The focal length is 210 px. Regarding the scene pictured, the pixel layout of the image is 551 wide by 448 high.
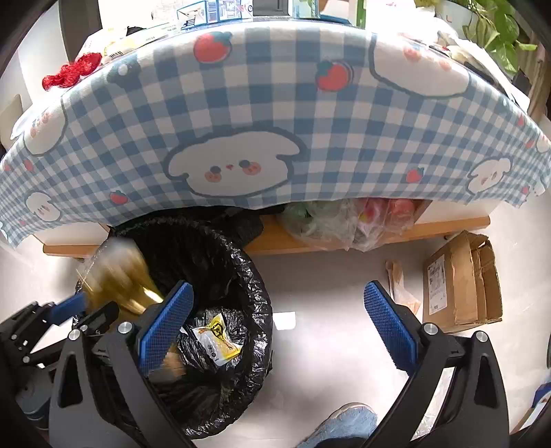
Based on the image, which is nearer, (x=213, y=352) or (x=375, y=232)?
(x=375, y=232)

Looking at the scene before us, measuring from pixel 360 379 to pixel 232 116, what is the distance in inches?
19.88

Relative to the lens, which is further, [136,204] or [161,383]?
[161,383]

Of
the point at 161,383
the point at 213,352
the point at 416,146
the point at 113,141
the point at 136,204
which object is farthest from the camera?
the point at 213,352

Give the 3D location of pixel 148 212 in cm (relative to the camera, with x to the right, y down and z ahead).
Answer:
(-16.2, -1.4, 22.3)

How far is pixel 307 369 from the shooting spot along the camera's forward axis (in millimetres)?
360

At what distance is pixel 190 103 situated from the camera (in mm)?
118

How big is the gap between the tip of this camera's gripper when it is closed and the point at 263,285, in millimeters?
84

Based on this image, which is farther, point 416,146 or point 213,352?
point 213,352

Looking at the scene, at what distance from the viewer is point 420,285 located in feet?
1.458

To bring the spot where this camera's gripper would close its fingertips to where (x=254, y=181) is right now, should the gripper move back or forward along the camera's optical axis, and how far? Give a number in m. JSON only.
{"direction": "forward", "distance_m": 0.063}

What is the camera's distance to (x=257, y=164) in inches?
6.88

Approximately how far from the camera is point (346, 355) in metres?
0.372

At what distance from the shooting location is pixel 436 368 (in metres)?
0.042

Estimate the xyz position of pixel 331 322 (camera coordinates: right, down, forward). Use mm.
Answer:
(109, 208, 410)

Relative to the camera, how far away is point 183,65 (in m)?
0.093

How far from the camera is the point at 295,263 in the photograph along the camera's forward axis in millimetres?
476

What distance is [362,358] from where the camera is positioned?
36.7cm

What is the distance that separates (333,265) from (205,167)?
385mm

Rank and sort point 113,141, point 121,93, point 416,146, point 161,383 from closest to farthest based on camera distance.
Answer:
point 121,93 → point 113,141 → point 416,146 → point 161,383

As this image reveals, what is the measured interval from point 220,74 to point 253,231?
0.824 ft

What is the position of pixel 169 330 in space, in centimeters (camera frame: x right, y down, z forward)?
(-5.0, 4.8, 7.8)

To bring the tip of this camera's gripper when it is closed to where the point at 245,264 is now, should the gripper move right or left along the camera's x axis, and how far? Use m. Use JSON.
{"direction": "left", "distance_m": 0.038}

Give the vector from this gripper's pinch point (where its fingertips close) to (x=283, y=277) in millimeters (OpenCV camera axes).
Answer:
(4, 81, 331)

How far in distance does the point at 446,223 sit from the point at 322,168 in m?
0.361

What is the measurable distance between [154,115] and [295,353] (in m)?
0.446

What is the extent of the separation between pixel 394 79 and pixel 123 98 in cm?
19.2
